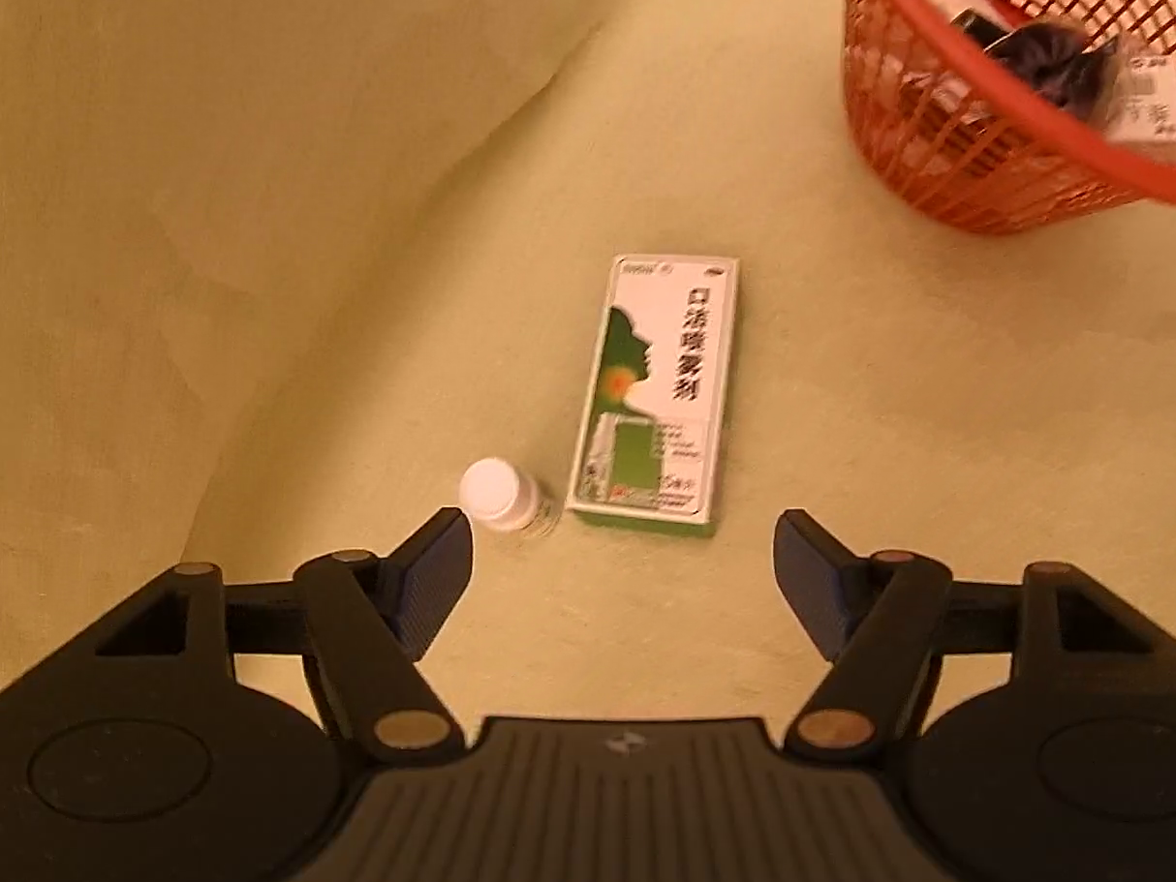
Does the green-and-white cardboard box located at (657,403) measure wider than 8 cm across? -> no
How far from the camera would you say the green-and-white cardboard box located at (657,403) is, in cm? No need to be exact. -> 26 cm
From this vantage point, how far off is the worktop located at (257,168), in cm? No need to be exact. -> 23 cm
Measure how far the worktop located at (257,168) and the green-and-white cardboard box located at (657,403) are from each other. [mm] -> 169 mm
